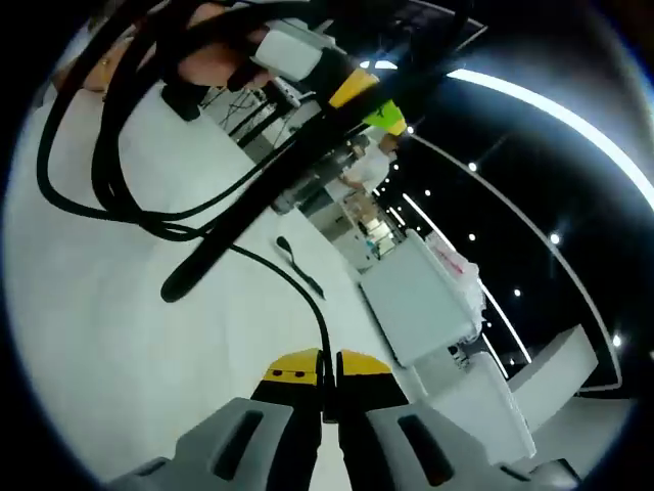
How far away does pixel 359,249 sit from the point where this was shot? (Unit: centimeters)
Roughly 303.8 centimeters.
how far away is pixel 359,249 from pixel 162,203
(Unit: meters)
Roughly 2.923 meters.
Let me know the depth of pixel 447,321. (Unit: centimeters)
Roughly 54.9 centimeters.
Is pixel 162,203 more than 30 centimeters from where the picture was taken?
No.
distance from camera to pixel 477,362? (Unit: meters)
Roughly 0.441 meters.
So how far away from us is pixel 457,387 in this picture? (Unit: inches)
Roughly 16.4 inches.
